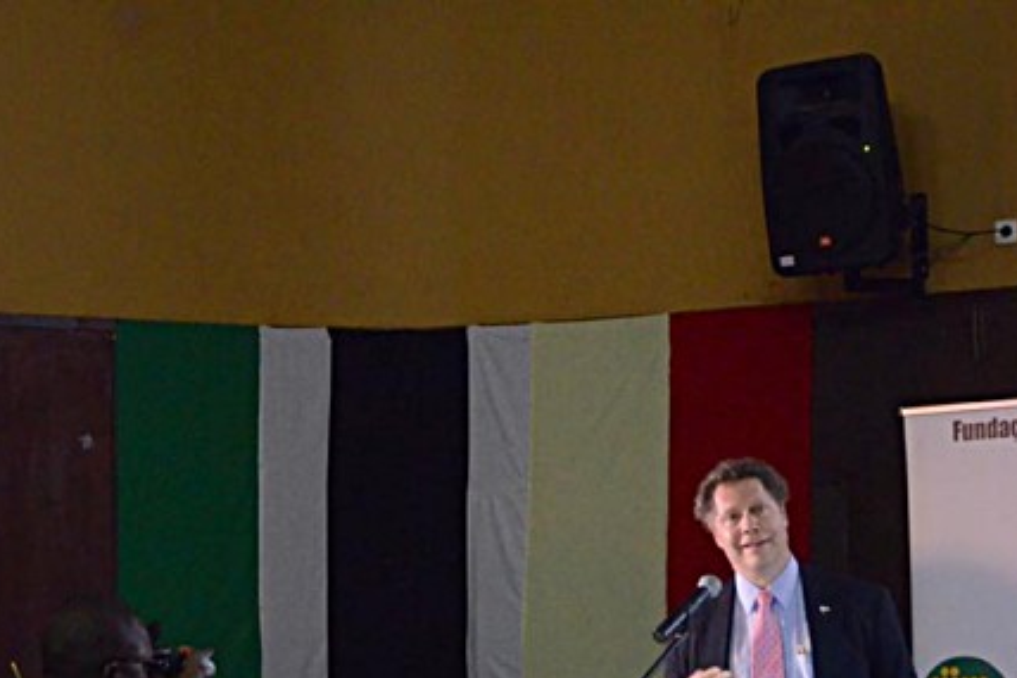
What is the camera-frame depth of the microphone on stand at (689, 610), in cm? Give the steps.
Edges: (718, 576), (657, 642)
Real size across the view: about 18.8 cm
Size in the image = sqrt((718 - 657)^2 + (642 - 576)^2) = 90 px
Focal length: about 2450 px
Depth = focal length * real size / size in the image = 2450 * 18.8 / 90 = 511.8 cm
